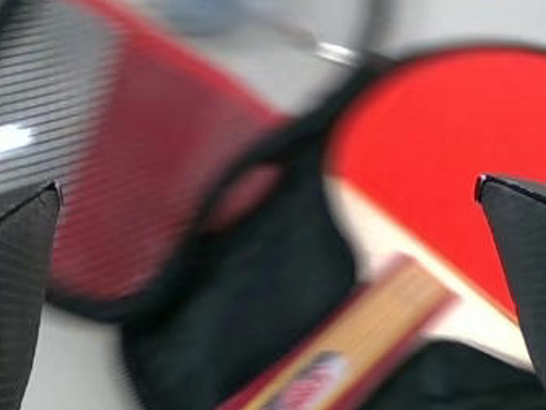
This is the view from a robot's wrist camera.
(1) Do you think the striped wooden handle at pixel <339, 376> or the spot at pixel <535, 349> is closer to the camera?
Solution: spot at pixel <535, 349>
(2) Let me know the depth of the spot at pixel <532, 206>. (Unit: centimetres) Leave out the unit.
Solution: 10
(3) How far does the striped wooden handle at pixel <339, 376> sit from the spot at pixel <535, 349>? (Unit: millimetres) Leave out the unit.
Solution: 144
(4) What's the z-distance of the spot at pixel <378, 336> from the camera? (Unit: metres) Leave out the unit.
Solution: 0.24
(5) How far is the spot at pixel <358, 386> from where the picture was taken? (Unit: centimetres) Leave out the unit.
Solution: 23
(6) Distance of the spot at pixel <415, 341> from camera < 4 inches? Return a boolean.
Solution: false
